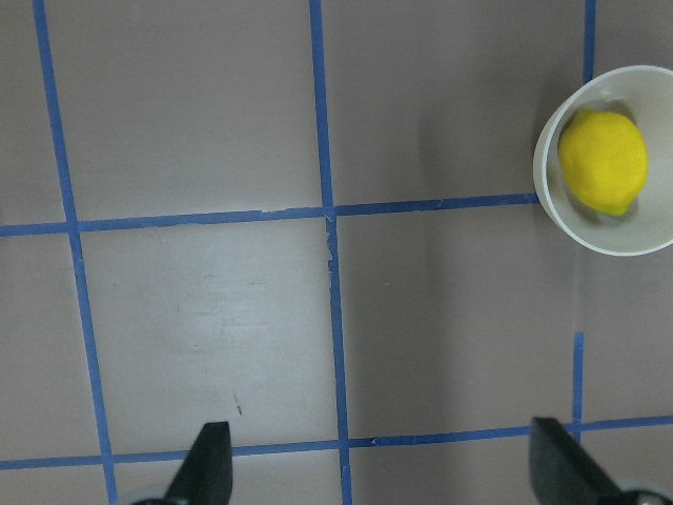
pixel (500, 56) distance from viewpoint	17.2 in
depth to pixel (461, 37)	17.0 in
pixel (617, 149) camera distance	15.6 in
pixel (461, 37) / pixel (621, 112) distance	6.2 in
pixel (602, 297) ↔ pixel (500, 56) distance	9.9 in
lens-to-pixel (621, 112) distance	17.0 in
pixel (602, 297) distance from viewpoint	18.9 in
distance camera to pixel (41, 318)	18.4 in
